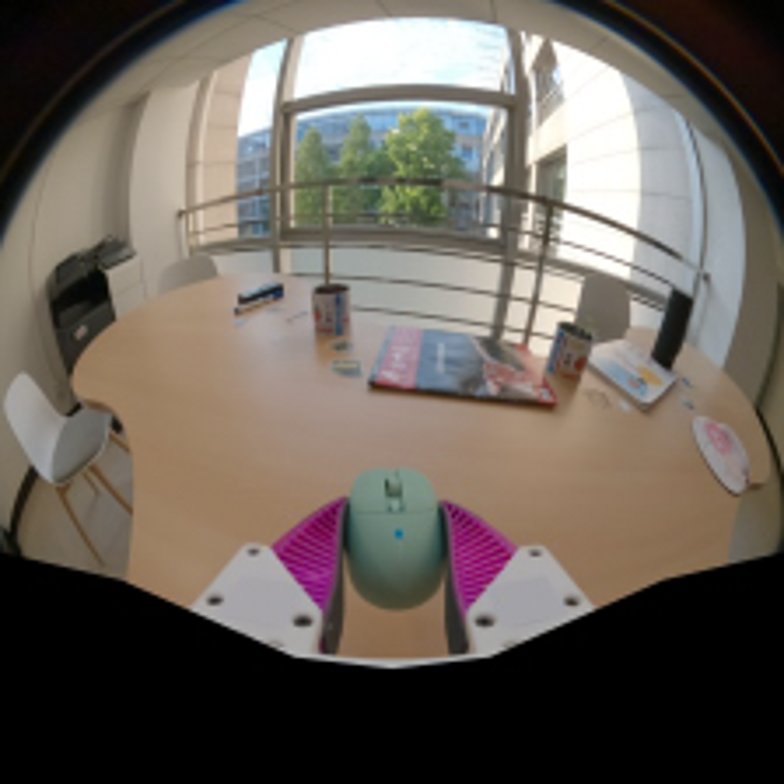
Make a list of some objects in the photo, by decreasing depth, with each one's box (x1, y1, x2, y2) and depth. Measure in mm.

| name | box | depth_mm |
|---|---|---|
| white chair | [158, 256, 217, 294] | 1229 |
| white chair | [574, 273, 630, 343] | 1169 |
| printed mug | [312, 284, 350, 336] | 533 |
| printed mug | [546, 322, 592, 378] | 432 |

